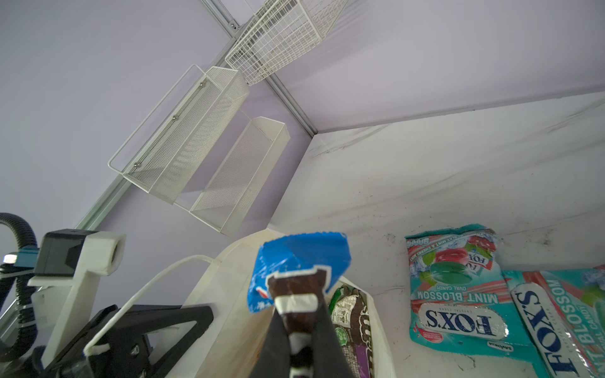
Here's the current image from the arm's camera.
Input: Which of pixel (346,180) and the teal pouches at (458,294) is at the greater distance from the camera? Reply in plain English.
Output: When pixel (346,180) and the teal pouches at (458,294) are compared by camera distance, the farther is pixel (346,180).
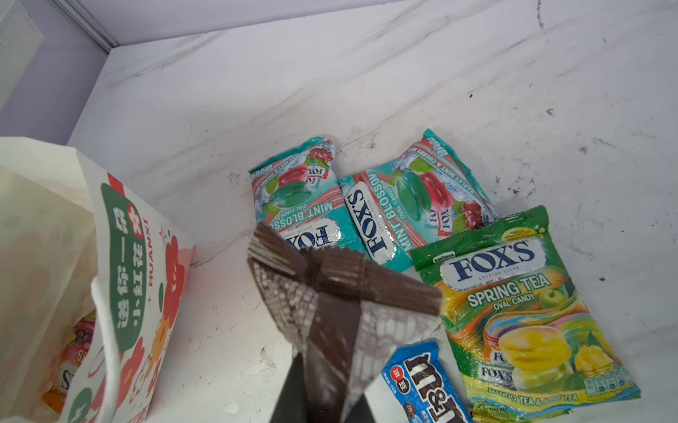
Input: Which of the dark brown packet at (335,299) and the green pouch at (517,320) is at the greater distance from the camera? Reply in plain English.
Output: When the dark brown packet at (335,299) and the green pouch at (517,320) are compared by camera distance, the farther is the green pouch.
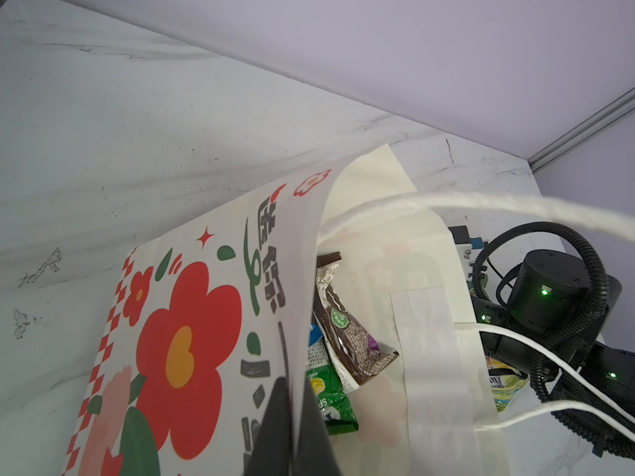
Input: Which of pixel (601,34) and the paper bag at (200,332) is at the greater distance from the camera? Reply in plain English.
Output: When pixel (601,34) and the paper bag at (200,332) are compared by camera distance, the farther is pixel (601,34).
